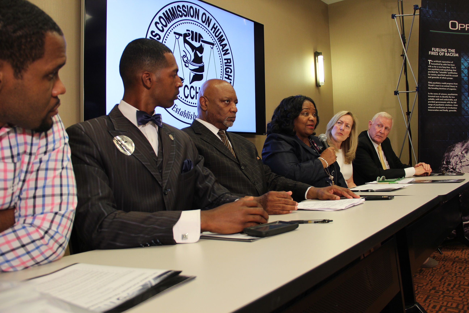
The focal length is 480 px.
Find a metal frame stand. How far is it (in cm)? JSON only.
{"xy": [405, 73], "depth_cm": 439.6}
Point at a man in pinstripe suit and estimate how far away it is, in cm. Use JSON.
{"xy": [147, 168], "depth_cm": 148.6}
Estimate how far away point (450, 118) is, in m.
3.851
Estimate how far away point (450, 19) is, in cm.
389.9
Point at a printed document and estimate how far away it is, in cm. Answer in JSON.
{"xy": [330, 204], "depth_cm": 174.6}
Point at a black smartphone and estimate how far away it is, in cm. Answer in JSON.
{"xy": [270, 228], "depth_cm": 129.1}
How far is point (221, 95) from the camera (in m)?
2.402
